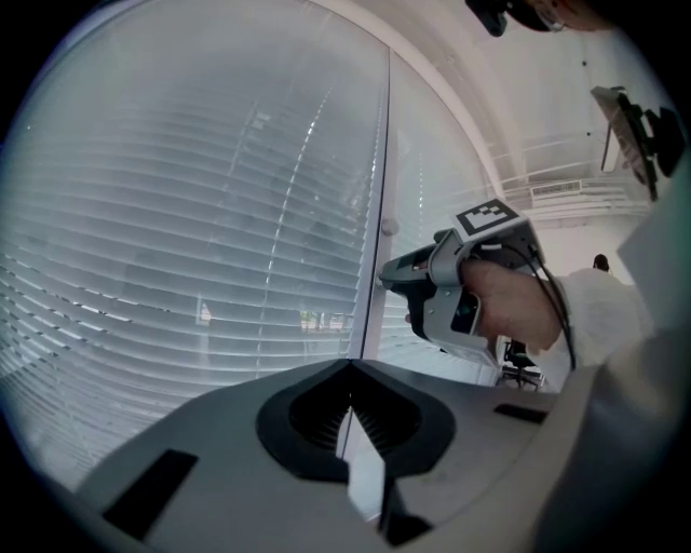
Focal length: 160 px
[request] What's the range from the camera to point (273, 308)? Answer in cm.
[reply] 21.7 cm.
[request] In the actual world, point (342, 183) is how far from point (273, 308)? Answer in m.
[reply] 0.247 m.
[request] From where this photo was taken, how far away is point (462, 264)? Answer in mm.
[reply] 133 mm.
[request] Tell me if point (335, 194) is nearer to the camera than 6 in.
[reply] No.
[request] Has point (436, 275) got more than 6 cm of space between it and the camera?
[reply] Yes.
